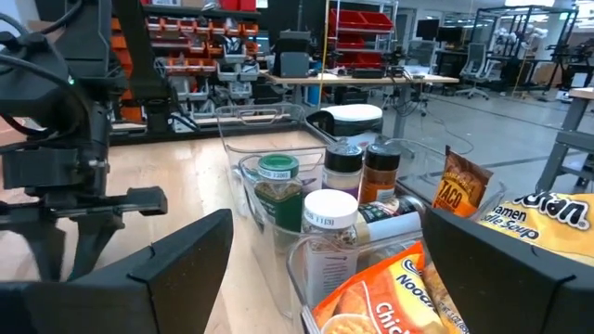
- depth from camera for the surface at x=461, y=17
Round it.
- Maybe 504 centimeters.
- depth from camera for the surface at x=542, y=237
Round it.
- Maybe 22 centimeters.
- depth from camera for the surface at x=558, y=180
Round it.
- Maybe 237 centimeters.
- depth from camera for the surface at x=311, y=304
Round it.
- Maybe 26 centimeters.
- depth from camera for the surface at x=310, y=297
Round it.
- Maybe 26 centimeters.
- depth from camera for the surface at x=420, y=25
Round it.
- Maybe 493 centimeters.
